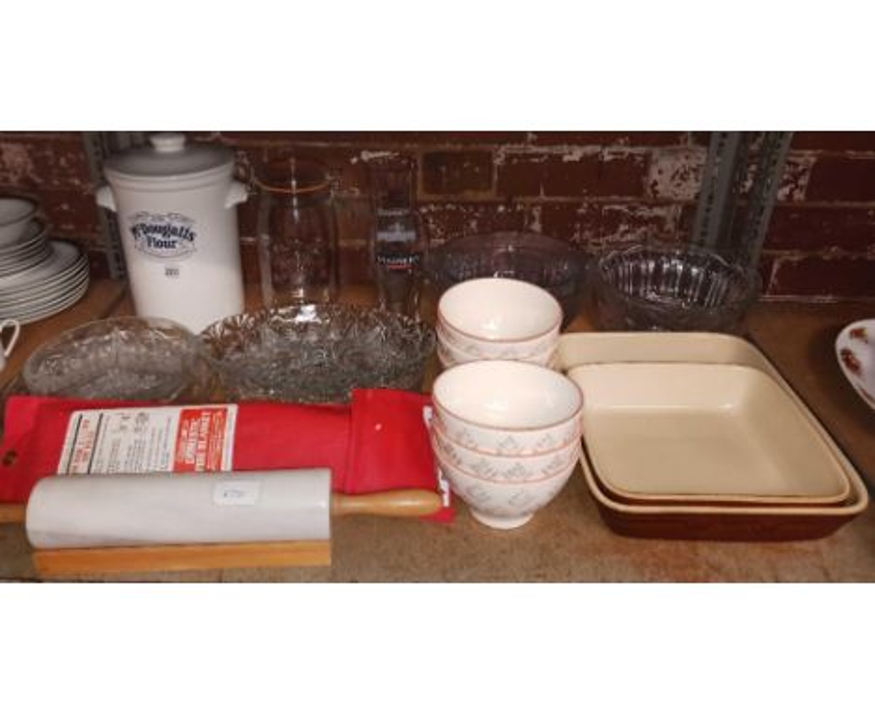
Of the two, the clear glass bowl seen at (316, 352) and the stacked white bowl seen at (505, 436), the farther is the clear glass bowl.
From the look of it, the cream rectangular baking dish seen at (705, 513) is 3.6 feet from the camera.
The camera is separated from the surface at (64, 260) by 4.9 feet.
Looking through the camera, the marble rolling pin seen at (202, 507) is about 3.5 feet away.
Of the two, the glass bottle with label seen at (397, 236) and the surface at (32, 460), the one nearest the camera is the surface at (32, 460).
Looking through the camera, the white ceramic jar seen at (178, 228) is about 4.3 feet away.
The surface at (597, 569) appears at a camera distance of 3.6 feet.
